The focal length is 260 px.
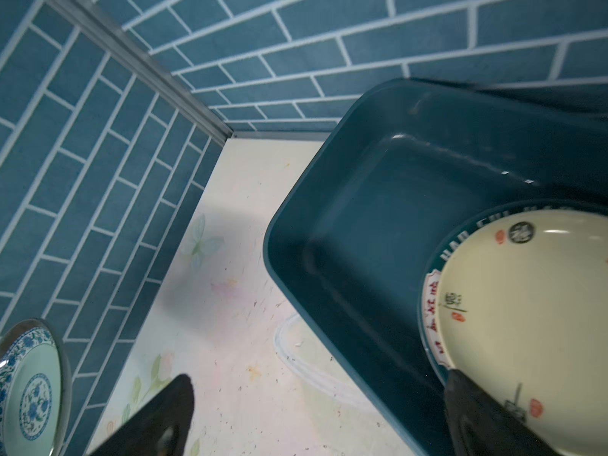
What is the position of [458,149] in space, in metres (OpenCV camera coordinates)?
(0.171, -0.080, 0.279)

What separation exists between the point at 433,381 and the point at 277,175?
1.115 ft

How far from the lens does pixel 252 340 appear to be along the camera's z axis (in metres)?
0.355

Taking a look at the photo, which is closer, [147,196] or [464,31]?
[464,31]

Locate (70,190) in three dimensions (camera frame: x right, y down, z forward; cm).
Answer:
(-37.5, -5.6, 42.6)

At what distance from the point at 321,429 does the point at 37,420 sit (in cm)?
26.7

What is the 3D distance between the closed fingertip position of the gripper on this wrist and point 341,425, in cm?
22.1

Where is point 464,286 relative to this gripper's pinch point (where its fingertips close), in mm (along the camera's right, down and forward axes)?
(137, -6, 125)

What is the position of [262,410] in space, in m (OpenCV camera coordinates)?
(-0.050, 0.211, 0.312)

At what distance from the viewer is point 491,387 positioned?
190 mm

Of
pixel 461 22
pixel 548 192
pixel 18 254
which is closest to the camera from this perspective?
pixel 461 22

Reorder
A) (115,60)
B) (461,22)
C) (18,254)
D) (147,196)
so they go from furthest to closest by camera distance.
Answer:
1. (147,196)
2. (115,60)
3. (18,254)
4. (461,22)

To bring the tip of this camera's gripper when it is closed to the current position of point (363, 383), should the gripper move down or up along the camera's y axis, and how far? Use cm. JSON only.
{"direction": "down", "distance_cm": 6.1}

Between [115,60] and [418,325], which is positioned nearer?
[418,325]

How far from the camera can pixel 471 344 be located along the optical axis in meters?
0.204

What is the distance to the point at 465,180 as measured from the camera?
0.274m

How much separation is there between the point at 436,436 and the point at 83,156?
0.578 m

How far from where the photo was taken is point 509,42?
0.680 feet

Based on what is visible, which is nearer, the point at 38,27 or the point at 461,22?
the point at 461,22

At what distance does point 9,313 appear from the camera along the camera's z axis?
402 millimetres

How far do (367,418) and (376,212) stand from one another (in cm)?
20.9

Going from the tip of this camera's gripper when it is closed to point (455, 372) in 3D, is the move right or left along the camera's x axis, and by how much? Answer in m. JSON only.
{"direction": "right", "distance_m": 0.051}

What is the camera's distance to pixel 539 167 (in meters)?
0.227

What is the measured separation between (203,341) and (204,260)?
0.427ft

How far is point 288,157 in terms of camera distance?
17.28 inches

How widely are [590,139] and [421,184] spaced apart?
0.448ft

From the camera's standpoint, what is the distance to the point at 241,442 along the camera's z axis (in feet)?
1.027
